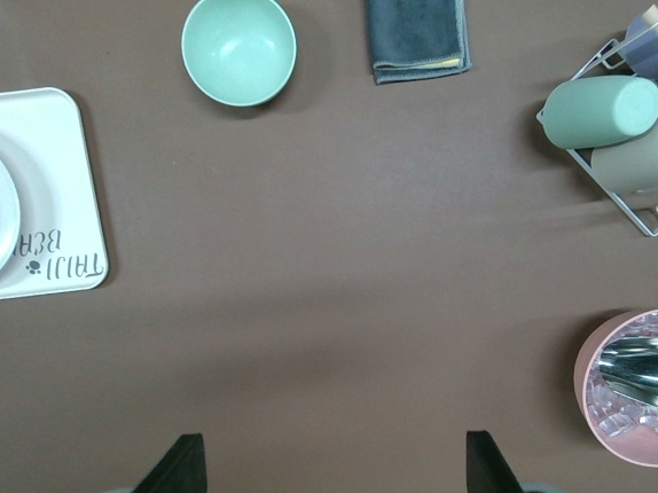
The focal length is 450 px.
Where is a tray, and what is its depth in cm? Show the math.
Position in the image: (59, 257)
Opposite edges: (52, 88), (52, 292)
Size in pixels = 292 - 88 = 204 px
True size ≈ 27.1 cm
Distance = focal length × true size / size in pixels = 450 × 27.1 / 204 = 59.8 cm
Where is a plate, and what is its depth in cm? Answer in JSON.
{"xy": [8, 201], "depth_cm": 59.0}
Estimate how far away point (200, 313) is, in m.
0.61
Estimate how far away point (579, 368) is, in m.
0.55
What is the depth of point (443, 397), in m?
0.62
